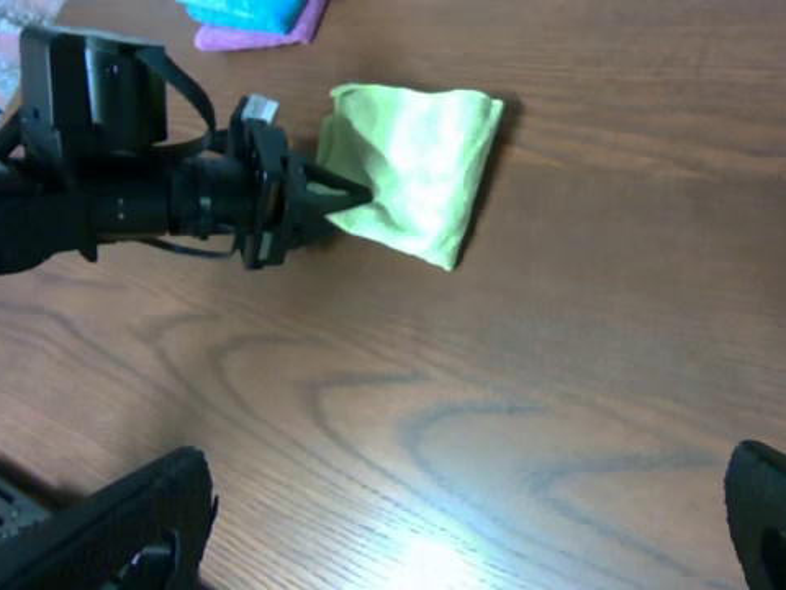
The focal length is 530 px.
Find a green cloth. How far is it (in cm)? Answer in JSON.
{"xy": [406, 138], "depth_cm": 41.9}
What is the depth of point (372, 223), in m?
0.41
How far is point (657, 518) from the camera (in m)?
0.31
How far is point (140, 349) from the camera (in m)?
0.51
